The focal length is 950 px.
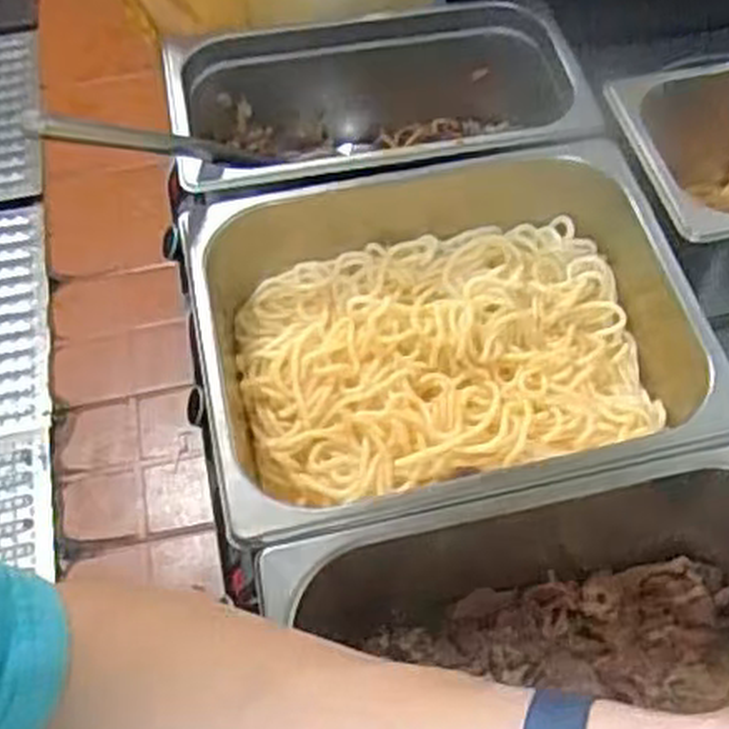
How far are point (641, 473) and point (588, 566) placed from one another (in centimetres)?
9.2

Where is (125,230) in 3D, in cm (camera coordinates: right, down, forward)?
(-52.4, -29.5, 215.4)

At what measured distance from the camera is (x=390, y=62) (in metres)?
0.838

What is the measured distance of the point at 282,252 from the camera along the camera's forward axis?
0.718 metres

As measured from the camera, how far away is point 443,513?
0.537 metres

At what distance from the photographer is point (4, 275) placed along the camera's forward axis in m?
2.147

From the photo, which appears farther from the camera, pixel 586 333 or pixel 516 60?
pixel 516 60

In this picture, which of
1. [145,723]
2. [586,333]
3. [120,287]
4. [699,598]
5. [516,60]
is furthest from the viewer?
[120,287]

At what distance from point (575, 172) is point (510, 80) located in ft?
0.659

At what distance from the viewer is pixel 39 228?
221.4 centimetres

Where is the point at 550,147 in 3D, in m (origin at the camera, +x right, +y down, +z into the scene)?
(0.136, -0.158, 0.688)

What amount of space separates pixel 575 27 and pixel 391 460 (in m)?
0.658

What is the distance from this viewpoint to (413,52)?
83.0 cm

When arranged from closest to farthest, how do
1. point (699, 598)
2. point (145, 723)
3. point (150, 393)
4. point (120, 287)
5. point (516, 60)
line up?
point (145, 723)
point (699, 598)
point (516, 60)
point (150, 393)
point (120, 287)

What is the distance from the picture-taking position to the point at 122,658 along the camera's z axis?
0.357m

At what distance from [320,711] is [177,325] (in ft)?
5.374

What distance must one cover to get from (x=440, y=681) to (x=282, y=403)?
0.338 meters

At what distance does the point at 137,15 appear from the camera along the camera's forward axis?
82.6cm

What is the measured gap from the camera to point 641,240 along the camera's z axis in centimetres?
70.7

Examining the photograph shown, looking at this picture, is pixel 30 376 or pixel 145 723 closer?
pixel 145 723

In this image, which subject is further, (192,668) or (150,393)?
(150,393)

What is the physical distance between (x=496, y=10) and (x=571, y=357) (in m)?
0.323

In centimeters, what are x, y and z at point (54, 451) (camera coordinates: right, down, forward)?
(-58.3, 16.6, 184.1)
